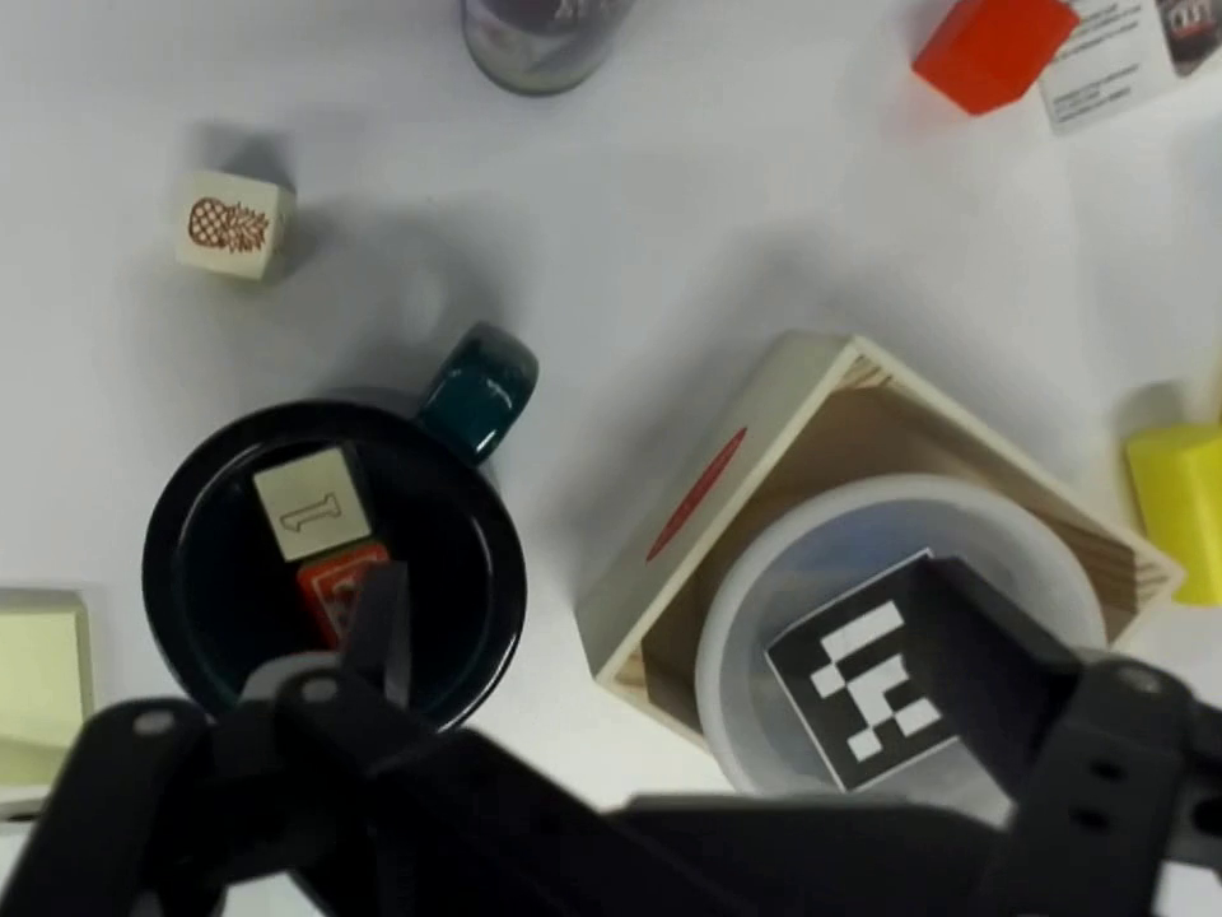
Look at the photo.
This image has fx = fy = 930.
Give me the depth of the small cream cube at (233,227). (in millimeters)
Around 291 millimeters.
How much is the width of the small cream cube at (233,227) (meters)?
My estimate is 0.032 meters.
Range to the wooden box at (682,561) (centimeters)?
It's roughly 28.0 centimeters from the lens.
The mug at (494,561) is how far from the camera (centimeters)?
The mug at (494,561) sits about 26.0 centimeters away.
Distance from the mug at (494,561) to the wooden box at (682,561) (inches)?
About 2.4 inches, straight-line.
